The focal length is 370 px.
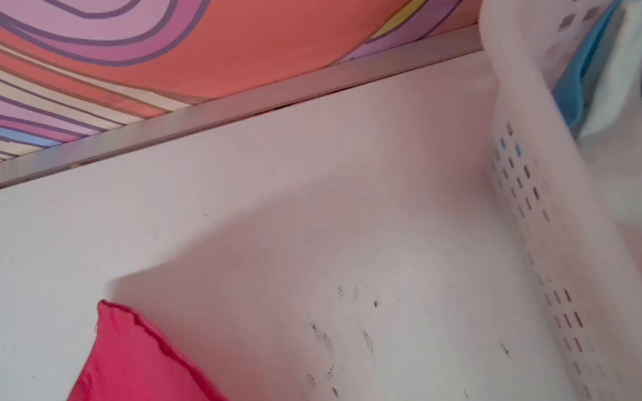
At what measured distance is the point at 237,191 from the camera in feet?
0.843

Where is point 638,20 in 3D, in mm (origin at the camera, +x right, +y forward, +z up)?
(132, 199, 71)

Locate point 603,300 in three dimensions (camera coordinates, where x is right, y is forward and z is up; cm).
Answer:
(8.6, 13.5, -3.0)

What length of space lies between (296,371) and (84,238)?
0.174 meters

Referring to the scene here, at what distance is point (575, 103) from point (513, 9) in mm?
64

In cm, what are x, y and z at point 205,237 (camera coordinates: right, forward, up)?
(-8.1, 24.5, -2.4)

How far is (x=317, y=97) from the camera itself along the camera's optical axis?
0.981 ft

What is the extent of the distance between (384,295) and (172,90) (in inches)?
8.37

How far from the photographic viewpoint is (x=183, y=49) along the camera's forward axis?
0.258m

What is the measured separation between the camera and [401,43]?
0.319m

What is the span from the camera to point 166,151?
267 mm

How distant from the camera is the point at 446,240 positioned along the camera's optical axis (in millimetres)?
247

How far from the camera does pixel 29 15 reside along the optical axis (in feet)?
0.667

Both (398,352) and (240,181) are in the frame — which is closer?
(398,352)

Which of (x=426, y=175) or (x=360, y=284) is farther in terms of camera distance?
(x=426, y=175)

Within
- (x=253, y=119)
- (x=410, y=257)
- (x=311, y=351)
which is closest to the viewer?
(x=311, y=351)

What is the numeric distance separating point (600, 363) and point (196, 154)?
0.806 ft

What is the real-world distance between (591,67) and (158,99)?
26.8cm

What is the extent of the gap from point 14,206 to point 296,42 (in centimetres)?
24.5

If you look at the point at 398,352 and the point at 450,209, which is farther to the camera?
the point at 450,209

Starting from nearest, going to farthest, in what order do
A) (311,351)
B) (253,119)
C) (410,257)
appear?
(311,351) < (410,257) < (253,119)

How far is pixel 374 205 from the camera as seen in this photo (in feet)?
0.837

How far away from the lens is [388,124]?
0.905 feet
